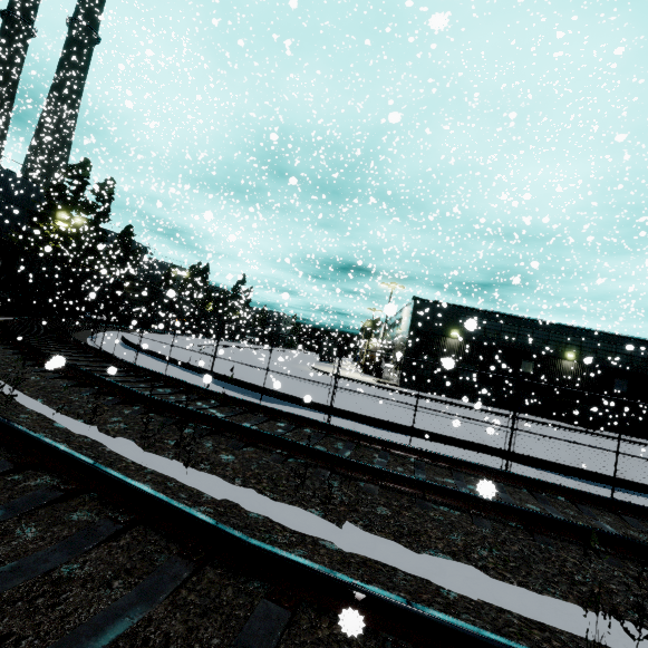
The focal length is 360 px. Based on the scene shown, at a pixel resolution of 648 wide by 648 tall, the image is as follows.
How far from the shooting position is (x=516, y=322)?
31.0 metres

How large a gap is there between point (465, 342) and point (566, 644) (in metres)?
30.1

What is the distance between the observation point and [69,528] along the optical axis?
2.70 meters

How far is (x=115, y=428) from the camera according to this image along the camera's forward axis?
543cm

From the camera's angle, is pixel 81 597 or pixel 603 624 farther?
pixel 603 624

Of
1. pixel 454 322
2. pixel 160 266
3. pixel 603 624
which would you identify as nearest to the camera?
pixel 603 624

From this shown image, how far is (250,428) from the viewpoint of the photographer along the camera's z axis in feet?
19.1

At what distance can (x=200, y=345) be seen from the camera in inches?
1347

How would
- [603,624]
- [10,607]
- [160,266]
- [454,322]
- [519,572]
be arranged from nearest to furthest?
[10,607], [603,624], [519,572], [454,322], [160,266]

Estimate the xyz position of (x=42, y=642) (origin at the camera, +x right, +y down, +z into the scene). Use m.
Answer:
(-1.43, 1.62, 1.78)

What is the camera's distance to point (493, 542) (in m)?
4.17

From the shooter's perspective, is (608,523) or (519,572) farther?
(608,523)

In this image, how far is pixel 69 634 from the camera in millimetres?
1848

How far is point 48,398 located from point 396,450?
654cm

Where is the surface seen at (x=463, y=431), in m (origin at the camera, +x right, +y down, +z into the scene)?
(4.71, 3.65, 12.36)

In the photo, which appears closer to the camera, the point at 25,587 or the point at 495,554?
the point at 25,587

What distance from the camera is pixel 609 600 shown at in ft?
11.8

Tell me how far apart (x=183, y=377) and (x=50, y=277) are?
883 inches

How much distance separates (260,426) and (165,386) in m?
3.42

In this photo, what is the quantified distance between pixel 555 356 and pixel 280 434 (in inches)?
1227

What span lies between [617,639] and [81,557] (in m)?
4.25

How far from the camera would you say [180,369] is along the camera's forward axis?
50.3 ft

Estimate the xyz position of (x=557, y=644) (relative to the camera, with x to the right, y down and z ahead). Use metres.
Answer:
(1.73, 2.39, 2.76)
